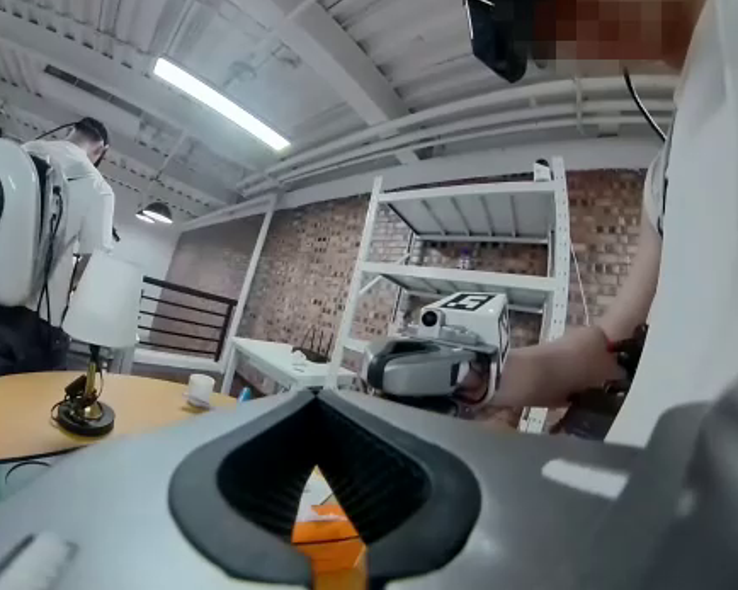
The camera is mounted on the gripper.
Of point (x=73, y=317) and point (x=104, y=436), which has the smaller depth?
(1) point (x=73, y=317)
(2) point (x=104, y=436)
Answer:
(1)
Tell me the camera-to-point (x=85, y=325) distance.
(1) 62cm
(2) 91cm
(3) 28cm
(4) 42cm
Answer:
(3)
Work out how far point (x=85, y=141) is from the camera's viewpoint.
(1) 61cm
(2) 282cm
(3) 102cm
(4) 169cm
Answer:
(1)
